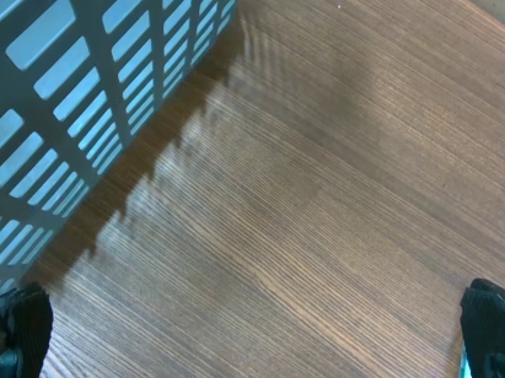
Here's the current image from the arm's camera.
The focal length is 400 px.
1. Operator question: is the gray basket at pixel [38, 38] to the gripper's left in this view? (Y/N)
Y
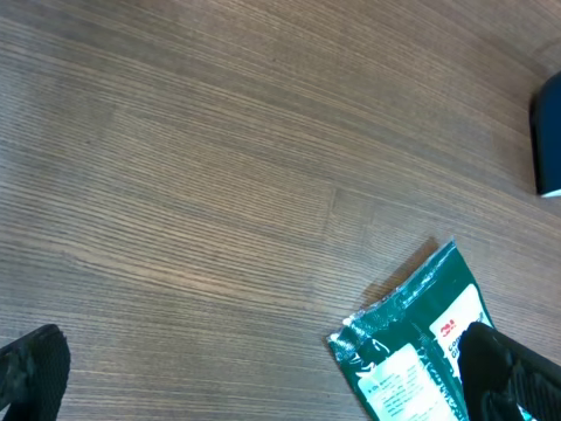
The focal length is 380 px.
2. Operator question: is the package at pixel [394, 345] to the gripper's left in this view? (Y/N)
N
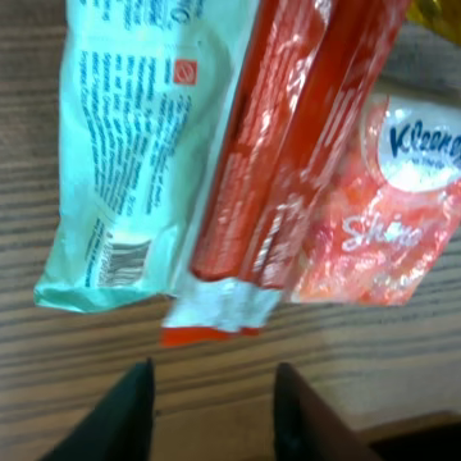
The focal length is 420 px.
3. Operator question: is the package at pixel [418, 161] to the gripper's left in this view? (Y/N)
N
